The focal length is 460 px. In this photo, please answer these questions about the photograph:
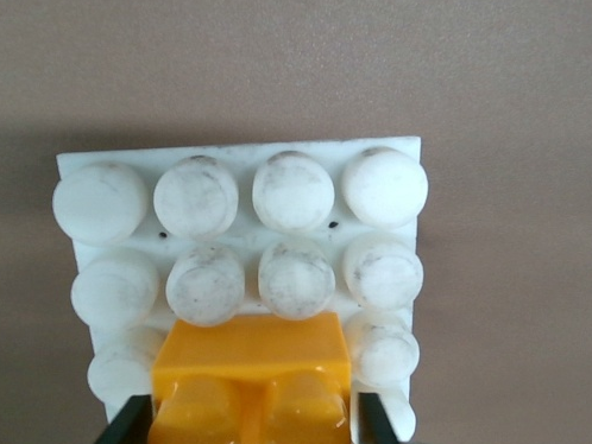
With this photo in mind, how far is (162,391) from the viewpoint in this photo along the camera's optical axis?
13.5 cm

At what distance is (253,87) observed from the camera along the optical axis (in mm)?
163

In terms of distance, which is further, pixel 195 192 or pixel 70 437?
pixel 70 437

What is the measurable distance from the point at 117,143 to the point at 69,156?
1.9 cm

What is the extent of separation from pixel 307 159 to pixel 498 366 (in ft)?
0.441

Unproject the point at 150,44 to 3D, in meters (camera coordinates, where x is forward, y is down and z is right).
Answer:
(0.156, -0.060, -0.049)

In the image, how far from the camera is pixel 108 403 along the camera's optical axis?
0.528ft

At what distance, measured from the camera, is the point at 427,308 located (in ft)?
0.629

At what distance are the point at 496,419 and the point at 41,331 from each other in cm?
20.3

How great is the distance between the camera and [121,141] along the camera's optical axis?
0.164 metres

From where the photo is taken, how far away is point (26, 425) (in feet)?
0.621

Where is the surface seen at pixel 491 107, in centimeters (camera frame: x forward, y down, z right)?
(17.2, -4.2, 7.2)

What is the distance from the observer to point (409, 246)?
0.544 feet

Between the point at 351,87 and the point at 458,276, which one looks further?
the point at 458,276

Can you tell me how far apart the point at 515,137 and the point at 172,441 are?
0.516 ft

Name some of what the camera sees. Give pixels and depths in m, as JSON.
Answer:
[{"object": "yellow block", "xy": [252, 363], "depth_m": 0.137}]

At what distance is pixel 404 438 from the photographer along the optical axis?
0.173 meters
